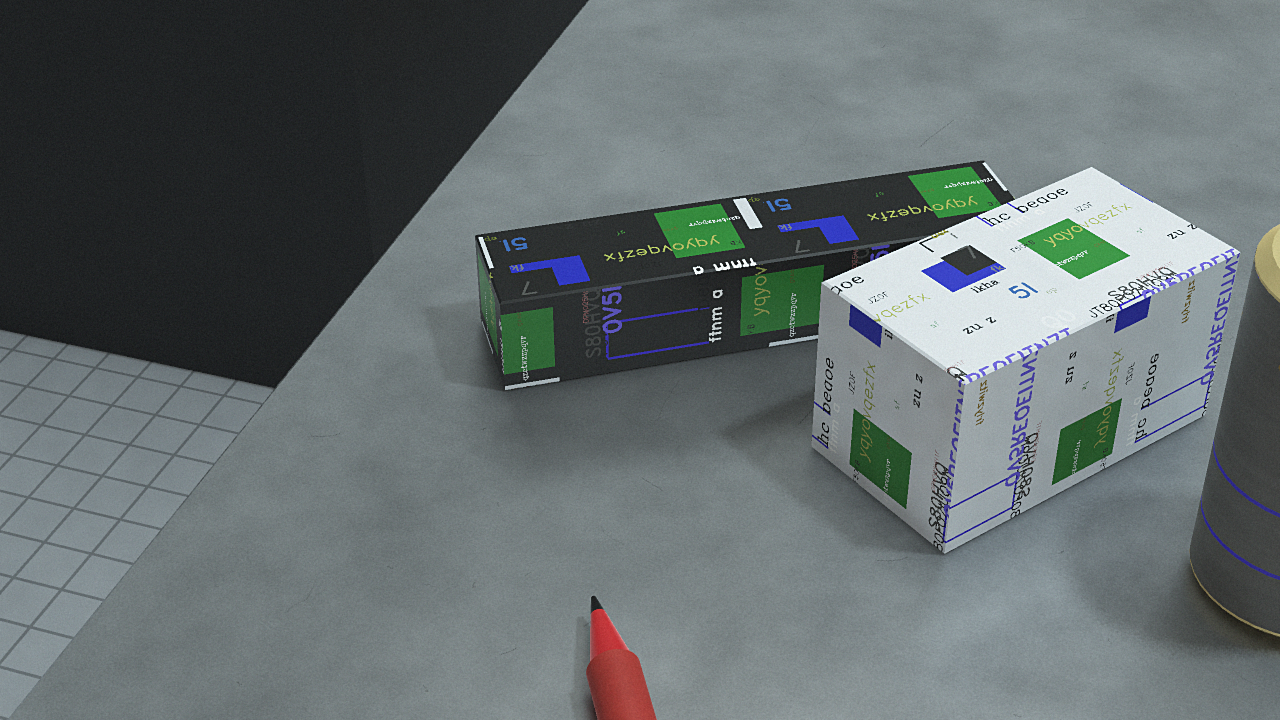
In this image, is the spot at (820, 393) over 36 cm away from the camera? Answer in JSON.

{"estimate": true}

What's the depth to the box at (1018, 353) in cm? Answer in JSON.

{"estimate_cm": 59.3}

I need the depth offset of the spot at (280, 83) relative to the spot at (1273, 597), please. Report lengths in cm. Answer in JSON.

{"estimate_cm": 98.2}

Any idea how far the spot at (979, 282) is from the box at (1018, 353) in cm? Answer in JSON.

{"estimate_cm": 4.0}

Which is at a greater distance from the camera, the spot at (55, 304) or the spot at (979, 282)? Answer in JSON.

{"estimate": "spot at (55, 304)"}

